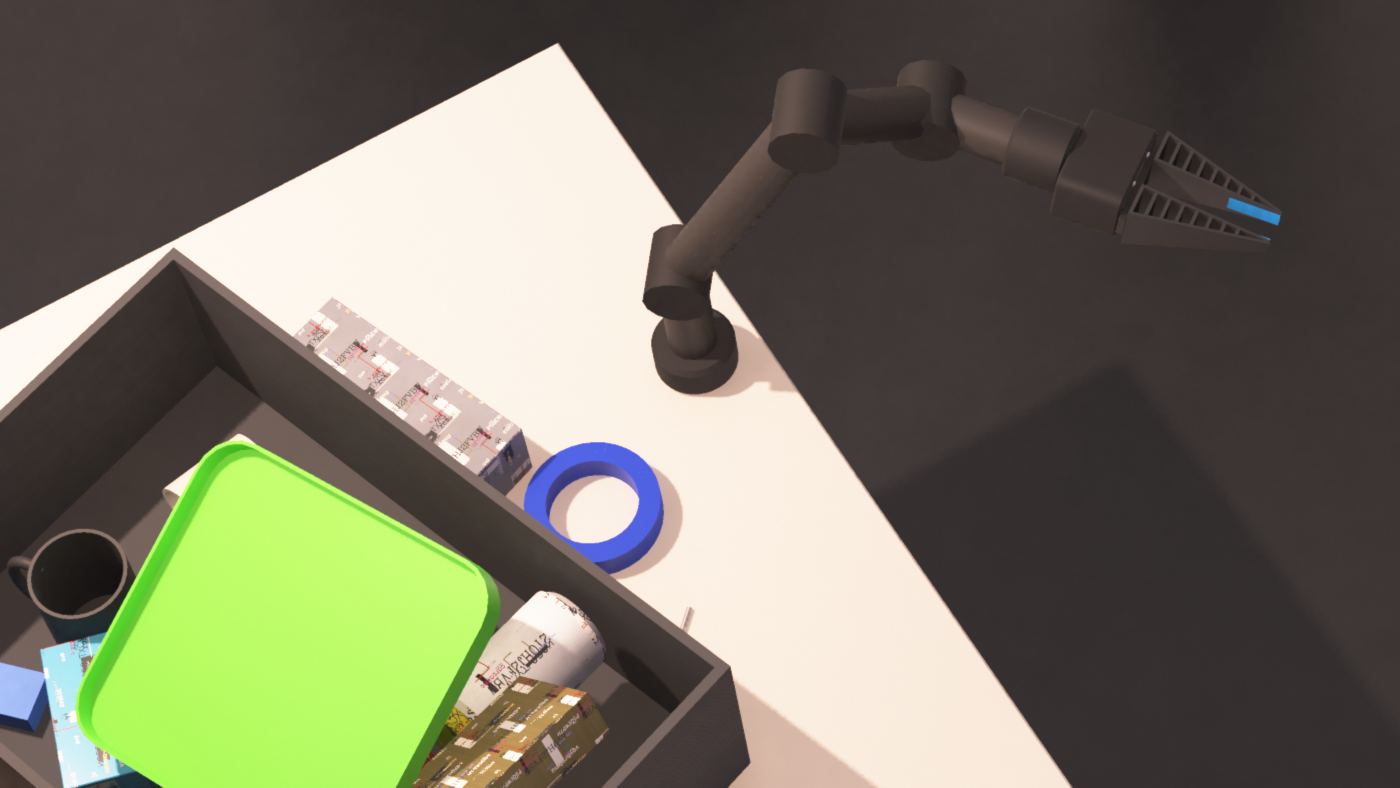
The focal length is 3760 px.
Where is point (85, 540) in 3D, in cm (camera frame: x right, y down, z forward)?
(-48.7, 11.6, 297.6)

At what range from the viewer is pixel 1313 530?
3.972 m

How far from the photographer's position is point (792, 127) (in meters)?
2.763

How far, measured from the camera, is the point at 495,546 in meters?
2.963

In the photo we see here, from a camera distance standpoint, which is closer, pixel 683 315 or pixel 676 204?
pixel 683 315

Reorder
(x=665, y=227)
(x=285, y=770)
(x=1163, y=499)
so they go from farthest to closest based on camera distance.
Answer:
(x=1163, y=499)
(x=665, y=227)
(x=285, y=770)

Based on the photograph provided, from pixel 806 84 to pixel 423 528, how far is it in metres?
0.535

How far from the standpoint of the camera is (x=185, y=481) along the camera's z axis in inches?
119.47

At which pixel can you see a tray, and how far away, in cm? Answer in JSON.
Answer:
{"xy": [284, 638], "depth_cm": 281.7}

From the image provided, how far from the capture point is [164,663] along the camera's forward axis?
2.856 meters

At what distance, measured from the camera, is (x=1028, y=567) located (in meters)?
3.983

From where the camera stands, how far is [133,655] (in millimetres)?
2869

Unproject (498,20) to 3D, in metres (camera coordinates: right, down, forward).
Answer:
(-0.237, -0.439, 4.420)

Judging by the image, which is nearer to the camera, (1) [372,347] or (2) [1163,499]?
(1) [372,347]

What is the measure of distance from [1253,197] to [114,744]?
96.0 centimetres

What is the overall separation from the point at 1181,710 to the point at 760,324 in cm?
65.7

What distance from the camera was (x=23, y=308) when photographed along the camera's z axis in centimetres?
428.0

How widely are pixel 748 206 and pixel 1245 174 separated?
4.788 feet
